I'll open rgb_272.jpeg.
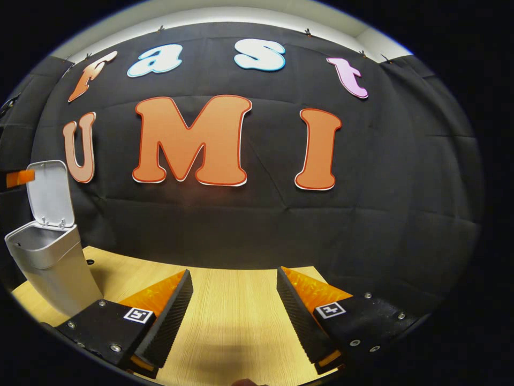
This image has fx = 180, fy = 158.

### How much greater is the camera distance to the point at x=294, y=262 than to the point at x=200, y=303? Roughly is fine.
Around 229 millimetres, I think.

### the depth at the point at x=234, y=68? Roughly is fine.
I'd estimate 416 millimetres.

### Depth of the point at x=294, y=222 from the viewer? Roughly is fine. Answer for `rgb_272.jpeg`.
Around 552 millimetres.

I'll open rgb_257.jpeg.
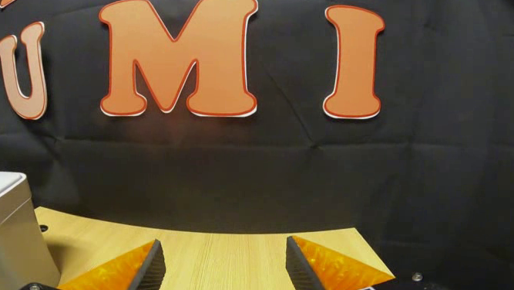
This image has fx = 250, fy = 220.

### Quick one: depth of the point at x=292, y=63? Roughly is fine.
Close to 487 millimetres.

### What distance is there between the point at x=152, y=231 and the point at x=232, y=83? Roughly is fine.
About 506 millimetres apart.

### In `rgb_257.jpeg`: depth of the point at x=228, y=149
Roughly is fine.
I'd estimate 538 millimetres.

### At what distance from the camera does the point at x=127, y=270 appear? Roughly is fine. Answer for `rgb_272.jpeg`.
The point at x=127, y=270 sits about 433 millimetres away.

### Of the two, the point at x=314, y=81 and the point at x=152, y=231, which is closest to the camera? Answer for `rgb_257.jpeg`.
The point at x=314, y=81 is the nearer one.

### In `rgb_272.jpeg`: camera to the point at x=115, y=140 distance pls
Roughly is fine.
Maybe 392 millimetres.

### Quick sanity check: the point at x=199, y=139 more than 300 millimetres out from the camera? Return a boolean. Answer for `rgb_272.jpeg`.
True

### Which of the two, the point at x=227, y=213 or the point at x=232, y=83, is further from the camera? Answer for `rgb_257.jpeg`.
Farther: the point at x=227, y=213

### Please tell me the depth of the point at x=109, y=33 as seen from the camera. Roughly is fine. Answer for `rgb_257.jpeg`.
That's 428 millimetres.

